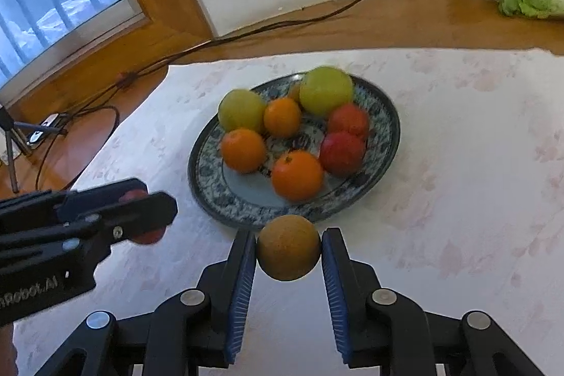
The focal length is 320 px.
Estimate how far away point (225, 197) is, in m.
0.23
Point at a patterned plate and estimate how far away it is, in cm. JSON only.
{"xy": [242, 202], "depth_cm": 22.9}
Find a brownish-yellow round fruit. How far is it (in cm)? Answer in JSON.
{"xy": [288, 250], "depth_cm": 10.9}
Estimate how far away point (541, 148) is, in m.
0.18
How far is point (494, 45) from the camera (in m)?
0.30
